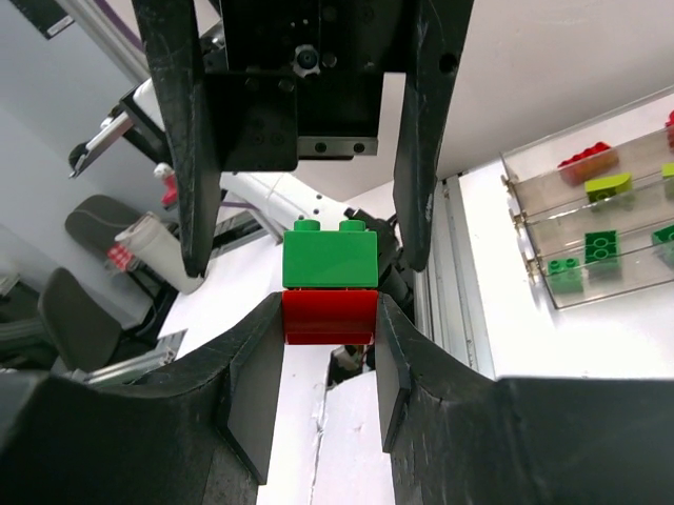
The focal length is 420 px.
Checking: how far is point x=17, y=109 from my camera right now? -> Close to 2279 mm.
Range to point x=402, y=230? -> Roughly 176 mm.
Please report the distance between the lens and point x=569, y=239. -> Estimated at 498 mm.
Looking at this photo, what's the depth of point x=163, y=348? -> It's roughly 810 mm from the lens.
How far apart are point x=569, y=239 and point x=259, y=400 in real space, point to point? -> Close to 496 mm.
